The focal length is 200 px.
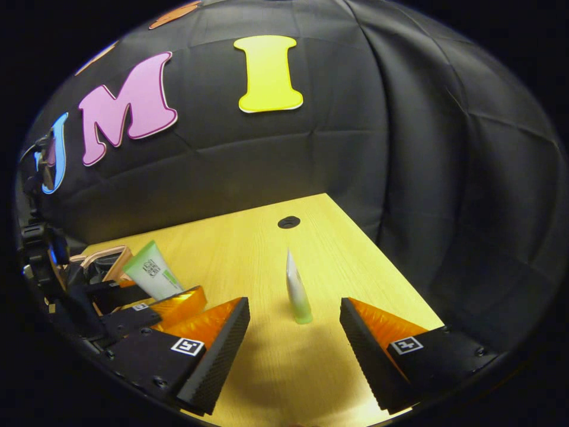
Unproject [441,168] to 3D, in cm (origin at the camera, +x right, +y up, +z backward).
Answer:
(44.3, 15.0, -38.8)

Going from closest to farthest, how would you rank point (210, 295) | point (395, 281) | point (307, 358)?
point (307, 358) < point (395, 281) < point (210, 295)

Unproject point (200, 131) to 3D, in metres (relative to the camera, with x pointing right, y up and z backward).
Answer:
(-0.217, 0.241, -0.415)

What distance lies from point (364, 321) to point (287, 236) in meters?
0.323

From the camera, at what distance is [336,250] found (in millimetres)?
335

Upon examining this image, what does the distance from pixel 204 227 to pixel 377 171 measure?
0.595 meters

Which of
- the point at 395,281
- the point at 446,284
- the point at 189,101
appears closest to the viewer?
the point at 395,281

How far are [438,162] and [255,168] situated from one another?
0.532 m

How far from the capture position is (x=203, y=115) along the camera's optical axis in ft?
1.286

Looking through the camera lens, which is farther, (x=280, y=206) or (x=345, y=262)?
(x=280, y=206)

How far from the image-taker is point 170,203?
0.518 meters

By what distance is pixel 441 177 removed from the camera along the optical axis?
397 millimetres

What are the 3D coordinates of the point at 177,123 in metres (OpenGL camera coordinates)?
(-0.277, 0.266, -0.381)

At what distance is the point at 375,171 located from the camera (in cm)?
57.9

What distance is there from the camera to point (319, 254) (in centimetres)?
33.4

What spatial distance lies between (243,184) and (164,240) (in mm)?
319

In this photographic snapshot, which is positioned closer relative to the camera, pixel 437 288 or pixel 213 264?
pixel 213 264

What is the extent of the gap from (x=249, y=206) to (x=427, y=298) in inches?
30.45

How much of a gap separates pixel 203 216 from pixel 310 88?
0.537 metres

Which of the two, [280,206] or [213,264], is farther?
[280,206]

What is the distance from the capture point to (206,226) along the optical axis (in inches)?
21.00

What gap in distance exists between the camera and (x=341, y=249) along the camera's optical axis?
1.097ft

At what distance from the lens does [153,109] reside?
1.091 feet
